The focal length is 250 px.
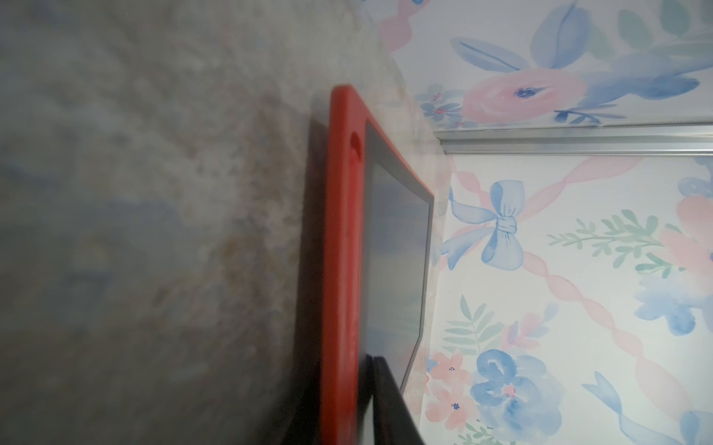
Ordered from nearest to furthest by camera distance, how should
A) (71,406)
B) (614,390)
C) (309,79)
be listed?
(71,406) → (309,79) → (614,390)

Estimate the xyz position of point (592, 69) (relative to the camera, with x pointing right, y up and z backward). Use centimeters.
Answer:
(22.2, 13.7, -22.9)

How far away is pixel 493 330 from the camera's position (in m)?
0.437

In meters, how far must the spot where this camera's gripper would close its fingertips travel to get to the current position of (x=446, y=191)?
0.359

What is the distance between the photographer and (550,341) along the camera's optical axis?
404mm

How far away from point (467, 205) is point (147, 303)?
1.544 ft

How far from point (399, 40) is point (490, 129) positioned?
0.257 m

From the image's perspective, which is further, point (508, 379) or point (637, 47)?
point (508, 379)

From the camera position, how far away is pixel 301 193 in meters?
0.072

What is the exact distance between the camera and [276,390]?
72 mm

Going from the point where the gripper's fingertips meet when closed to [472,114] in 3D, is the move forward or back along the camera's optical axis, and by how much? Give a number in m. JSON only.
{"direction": "forward", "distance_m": 0.256}

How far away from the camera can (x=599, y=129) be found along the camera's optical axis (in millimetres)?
347

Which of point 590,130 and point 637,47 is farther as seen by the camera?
point 590,130

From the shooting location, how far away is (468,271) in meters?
0.448

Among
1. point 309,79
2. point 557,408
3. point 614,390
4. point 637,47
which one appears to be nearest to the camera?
point 309,79

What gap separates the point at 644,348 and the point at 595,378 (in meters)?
0.076

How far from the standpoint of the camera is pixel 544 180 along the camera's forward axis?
397mm

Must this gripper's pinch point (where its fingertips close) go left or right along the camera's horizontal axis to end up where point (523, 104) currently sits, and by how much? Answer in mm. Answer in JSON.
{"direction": "right", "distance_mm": 213}

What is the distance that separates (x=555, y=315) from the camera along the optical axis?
399 mm

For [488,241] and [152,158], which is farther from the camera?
[488,241]

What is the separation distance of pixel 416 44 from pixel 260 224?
229mm

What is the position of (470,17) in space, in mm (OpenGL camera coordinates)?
(87, 143, -181)

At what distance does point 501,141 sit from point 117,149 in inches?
18.72

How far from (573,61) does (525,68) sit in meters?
0.035

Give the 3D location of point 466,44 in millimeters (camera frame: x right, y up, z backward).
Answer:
(98, 145, -211)

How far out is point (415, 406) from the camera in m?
0.386

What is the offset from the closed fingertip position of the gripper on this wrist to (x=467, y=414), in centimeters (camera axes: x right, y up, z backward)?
(21.7, -27.7, -36.9)
